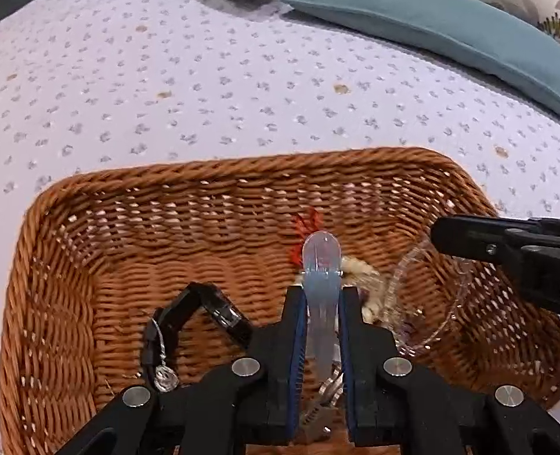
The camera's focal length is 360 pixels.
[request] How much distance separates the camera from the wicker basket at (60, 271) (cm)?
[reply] 18.2
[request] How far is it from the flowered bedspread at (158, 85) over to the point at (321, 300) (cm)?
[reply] 38.0
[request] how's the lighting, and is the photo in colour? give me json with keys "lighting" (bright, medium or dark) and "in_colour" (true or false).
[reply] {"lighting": "bright", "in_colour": true}
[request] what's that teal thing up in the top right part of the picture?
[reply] it looks like the edge of a teal cushion or pillow.
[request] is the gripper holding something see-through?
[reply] yes, there's a pale, translucent item between its fingers.
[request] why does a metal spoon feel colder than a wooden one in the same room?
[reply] metal conducts heat away from your hand faster than wood does, so it feels colder.
